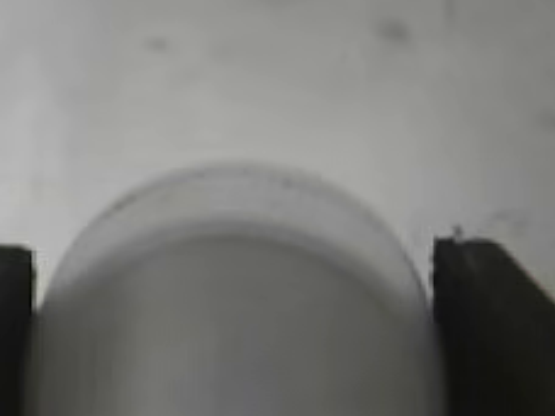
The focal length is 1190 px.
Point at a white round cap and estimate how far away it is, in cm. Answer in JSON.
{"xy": [237, 380], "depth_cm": 10.3}
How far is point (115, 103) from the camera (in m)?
0.173
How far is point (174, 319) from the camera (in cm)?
10.2
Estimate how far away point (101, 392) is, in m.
0.104
